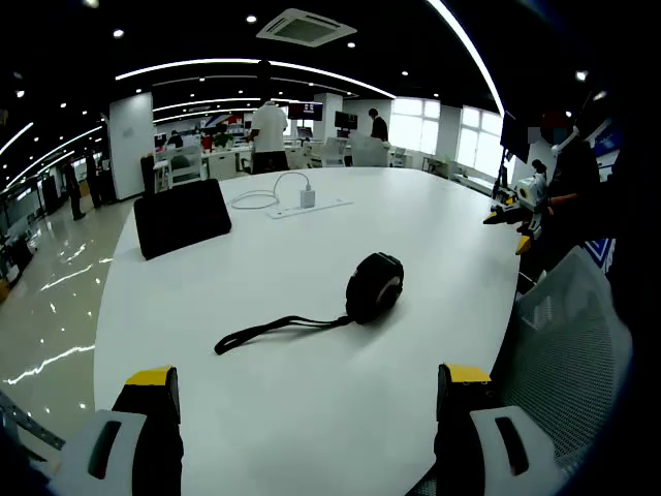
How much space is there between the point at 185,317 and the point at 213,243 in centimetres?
22.5

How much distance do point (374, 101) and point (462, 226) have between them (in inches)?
281.31

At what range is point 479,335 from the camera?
26.1 cm

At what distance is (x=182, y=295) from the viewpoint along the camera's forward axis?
0.314 m

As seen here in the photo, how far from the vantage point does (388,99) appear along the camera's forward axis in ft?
16.967

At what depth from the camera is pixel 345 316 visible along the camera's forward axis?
29.3cm

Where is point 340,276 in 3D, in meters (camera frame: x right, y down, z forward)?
(0.041, 0.026, 0.380)

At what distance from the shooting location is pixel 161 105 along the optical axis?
12.333ft

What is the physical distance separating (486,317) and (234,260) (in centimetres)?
48.1

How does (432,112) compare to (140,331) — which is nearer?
(140,331)

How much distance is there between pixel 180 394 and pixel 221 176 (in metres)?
3.433

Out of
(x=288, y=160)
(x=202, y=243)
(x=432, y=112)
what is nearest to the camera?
(x=202, y=243)

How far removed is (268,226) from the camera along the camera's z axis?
1.760 feet

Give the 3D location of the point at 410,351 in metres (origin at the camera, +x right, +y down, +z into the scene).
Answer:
(0.122, 0.117, 0.249)

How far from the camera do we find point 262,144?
2.870 meters

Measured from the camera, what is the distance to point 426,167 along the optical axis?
190.90 inches

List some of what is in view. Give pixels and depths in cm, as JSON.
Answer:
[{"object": "tape measure", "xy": [374, 286], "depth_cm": 25.7}]

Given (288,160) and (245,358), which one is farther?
(288,160)
